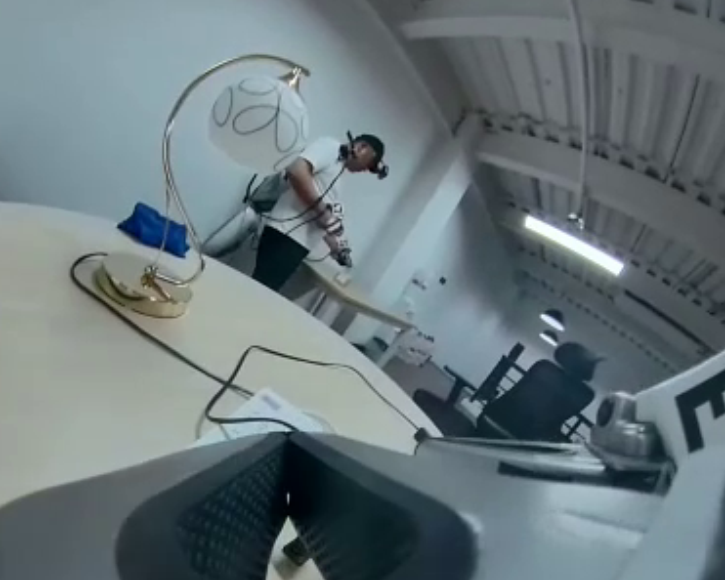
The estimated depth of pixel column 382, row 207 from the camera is 2.764 m.
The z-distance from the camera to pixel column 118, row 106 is 0.977 m.
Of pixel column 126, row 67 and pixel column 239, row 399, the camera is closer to pixel column 239, row 399.
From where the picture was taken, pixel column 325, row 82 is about 1.717 m away.
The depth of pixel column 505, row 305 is 5.010 m.
